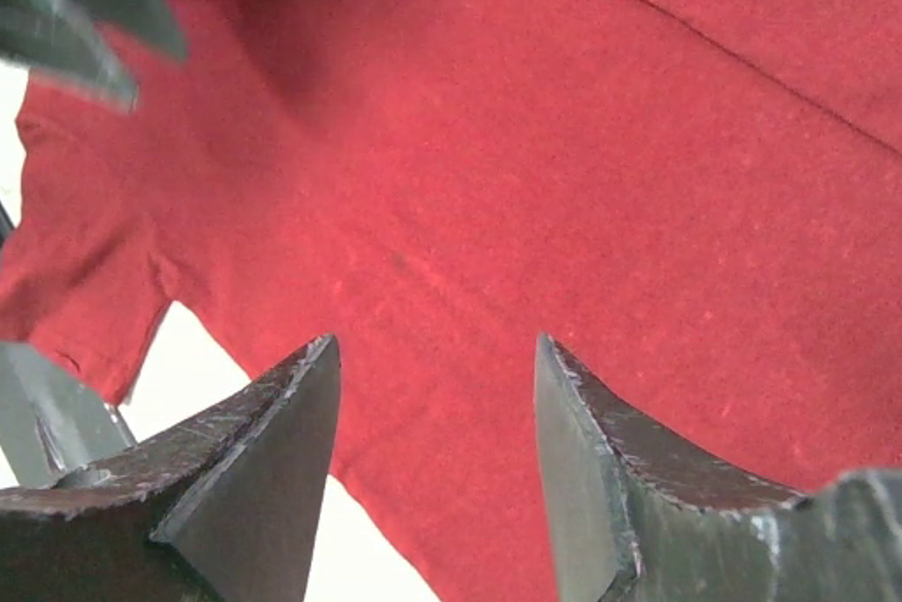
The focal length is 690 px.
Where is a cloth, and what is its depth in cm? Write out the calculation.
Position in the image: (438, 148)
Edge pixels: (379, 528), (660, 9)
Span in pixels = sqrt((660 - 379)**2 + (528 - 9)**2) = 590 px
Actual span ~ 27.6 cm
Depth = focal length * actual span / span in pixels = 690 * 27.6 / 590 = 32.3 cm
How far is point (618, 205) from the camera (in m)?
0.29
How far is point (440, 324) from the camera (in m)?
0.33
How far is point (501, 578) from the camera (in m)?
0.31
